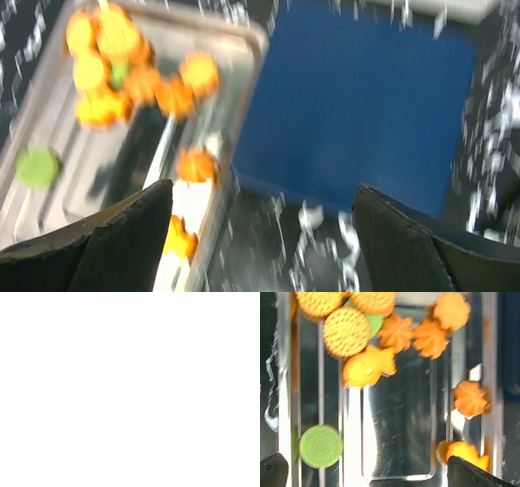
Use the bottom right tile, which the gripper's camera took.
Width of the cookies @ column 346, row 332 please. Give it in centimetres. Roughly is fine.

5

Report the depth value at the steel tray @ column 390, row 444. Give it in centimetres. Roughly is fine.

32

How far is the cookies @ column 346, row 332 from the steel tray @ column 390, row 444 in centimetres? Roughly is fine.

13

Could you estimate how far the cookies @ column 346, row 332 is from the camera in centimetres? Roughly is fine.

29

